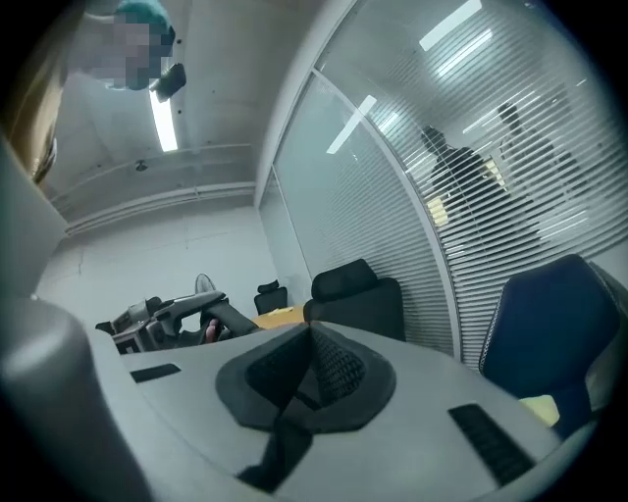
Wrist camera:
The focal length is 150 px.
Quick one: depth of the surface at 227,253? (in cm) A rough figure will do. About 229cm from the camera.
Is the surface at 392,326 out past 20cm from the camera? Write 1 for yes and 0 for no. 1
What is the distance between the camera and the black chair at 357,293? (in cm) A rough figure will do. I'd say 72cm.
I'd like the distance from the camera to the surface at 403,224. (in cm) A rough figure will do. I'd estimate 61cm.
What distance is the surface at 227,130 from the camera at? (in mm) Its depth is about 1847mm.
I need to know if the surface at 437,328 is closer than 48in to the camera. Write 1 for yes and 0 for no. 1
